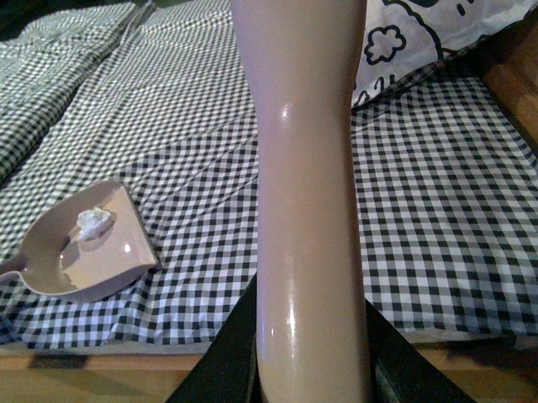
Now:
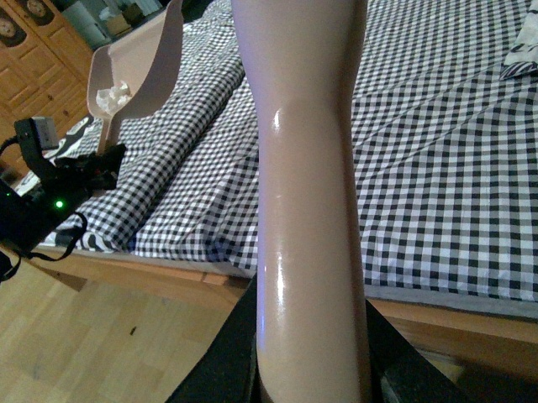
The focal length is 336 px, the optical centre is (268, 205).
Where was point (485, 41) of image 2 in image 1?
hidden
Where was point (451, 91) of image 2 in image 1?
hidden
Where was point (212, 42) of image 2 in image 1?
[24, 69]
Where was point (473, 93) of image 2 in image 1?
hidden
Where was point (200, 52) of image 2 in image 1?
[7, 80]
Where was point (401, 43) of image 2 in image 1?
[222, 86]
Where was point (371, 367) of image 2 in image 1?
on the gripper
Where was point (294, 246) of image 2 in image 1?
moved
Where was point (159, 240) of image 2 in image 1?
out of view
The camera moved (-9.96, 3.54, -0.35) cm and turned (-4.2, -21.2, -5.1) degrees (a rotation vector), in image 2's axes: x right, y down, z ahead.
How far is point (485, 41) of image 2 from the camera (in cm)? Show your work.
In image 1: hidden, so can't triangulate
Depth ~ 67.0 cm
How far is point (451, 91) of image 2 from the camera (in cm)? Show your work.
In image 1: hidden, so can't triangulate
Depth ~ 60.3 cm
